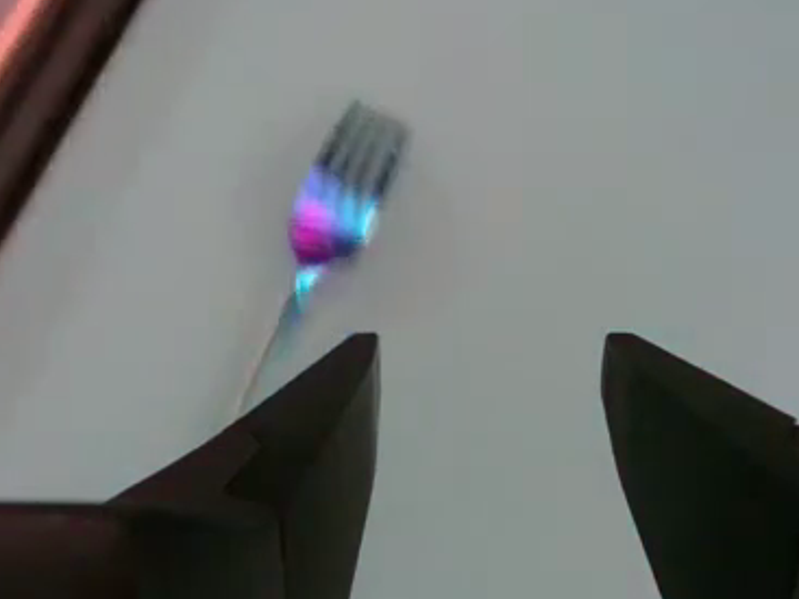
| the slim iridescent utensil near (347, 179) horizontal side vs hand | Left. |
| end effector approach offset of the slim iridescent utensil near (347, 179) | 5.2 inches. |
